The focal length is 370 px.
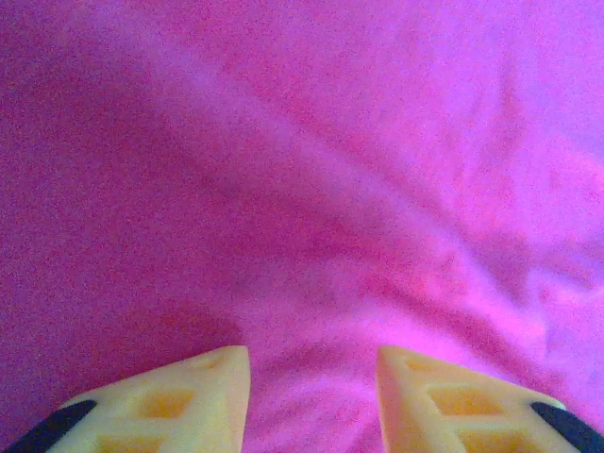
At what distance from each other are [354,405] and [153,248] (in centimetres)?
8.5

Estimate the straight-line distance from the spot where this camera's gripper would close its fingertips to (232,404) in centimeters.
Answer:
2.3

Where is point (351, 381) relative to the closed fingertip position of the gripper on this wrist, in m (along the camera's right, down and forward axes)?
(0.013, 0.015, 0.026)

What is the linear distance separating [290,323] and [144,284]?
40 mm

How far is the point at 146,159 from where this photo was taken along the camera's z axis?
7.5 cm

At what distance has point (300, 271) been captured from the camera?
0.10 m

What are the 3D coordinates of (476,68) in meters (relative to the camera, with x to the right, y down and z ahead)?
(0.057, -0.053, 0.123)

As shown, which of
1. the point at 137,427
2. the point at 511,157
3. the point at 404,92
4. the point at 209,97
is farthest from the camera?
the point at 511,157

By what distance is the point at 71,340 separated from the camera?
0.07 m

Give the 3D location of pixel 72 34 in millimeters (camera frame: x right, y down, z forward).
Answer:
(-42, -34, 65)

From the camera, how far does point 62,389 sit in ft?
0.25

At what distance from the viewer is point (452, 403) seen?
7.2 cm

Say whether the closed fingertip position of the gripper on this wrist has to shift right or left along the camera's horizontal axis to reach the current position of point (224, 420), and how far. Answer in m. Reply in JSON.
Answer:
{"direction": "left", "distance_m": 0.017}

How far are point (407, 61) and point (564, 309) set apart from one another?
155 millimetres

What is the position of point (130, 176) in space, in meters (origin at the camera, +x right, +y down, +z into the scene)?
(-0.036, -0.010, 0.075)

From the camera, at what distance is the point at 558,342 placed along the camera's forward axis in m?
0.18

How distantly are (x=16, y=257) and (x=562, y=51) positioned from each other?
7.56 inches

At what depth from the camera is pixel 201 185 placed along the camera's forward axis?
8.2 cm

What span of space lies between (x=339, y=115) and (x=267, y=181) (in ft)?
0.09

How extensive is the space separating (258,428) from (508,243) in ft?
0.40

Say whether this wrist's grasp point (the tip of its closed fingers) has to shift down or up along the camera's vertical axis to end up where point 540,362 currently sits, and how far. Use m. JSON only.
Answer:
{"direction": "down", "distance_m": 0.031}

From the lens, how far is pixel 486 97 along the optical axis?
129 mm

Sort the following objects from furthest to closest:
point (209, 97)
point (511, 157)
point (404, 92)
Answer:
point (511, 157), point (404, 92), point (209, 97)

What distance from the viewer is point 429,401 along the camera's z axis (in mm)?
64

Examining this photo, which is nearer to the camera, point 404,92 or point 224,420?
point 224,420
